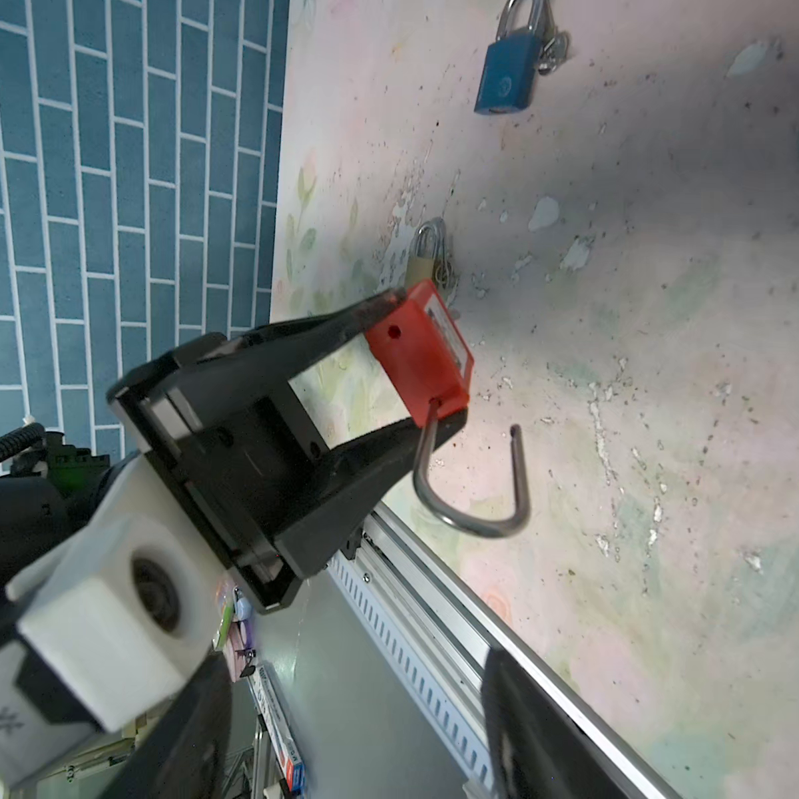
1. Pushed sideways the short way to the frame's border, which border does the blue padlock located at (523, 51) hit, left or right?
Right.
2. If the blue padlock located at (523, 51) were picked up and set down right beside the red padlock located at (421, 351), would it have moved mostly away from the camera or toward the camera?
Toward the camera.
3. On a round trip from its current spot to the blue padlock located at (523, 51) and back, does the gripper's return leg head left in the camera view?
Yes.
